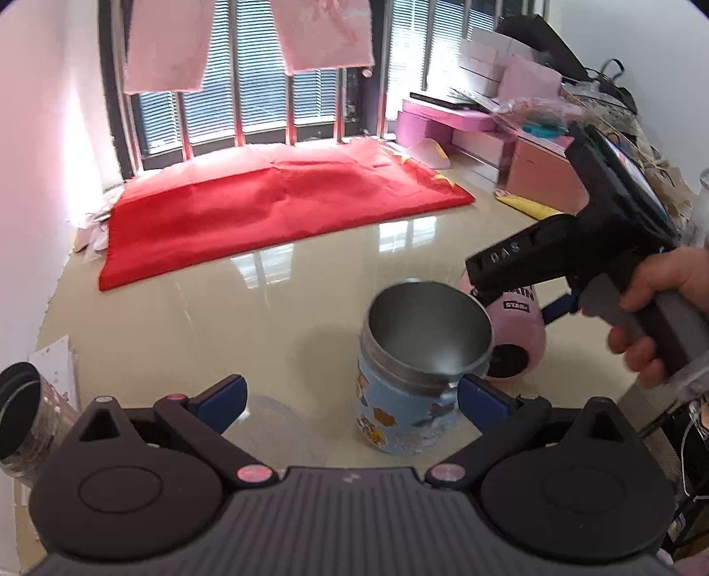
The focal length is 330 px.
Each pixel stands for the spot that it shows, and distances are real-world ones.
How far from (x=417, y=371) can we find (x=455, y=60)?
98.1cm

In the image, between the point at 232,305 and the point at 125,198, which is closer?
the point at 232,305

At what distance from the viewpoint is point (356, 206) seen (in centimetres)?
53.7

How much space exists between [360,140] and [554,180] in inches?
20.50

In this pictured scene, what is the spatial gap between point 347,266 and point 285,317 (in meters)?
0.11

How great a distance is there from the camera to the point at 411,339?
223mm

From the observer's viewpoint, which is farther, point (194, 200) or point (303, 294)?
point (194, 200)

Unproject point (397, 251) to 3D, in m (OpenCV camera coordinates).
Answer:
(0.061, -0.061, 0.453)

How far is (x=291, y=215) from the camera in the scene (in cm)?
50.9

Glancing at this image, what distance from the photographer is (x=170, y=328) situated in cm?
33.4

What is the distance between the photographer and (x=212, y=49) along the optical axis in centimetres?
54.9

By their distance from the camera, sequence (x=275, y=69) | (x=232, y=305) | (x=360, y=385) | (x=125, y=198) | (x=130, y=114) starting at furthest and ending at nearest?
1. (x=275, y=69)
2. (x=130, y=114)
3. (x=125, y=198)
4. (x=232, y=305)
5. (x=360, y=385)

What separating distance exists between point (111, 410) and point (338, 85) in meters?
0.86

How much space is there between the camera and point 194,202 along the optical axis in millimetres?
496

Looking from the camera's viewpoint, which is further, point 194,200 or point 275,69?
point 275,69

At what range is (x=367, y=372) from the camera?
190 mm

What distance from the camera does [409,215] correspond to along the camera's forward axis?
53.2 centimetres

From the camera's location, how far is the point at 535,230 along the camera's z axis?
18.5 cm

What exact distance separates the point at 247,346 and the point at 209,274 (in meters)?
0.14

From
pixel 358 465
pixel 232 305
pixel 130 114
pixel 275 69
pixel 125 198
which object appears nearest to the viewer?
pixel 358 465

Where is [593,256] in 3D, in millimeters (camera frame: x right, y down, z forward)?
(149, -24, 167)

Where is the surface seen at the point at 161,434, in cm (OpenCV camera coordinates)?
(-5.7, 4.1, 8.0)

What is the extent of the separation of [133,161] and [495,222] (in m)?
0.80
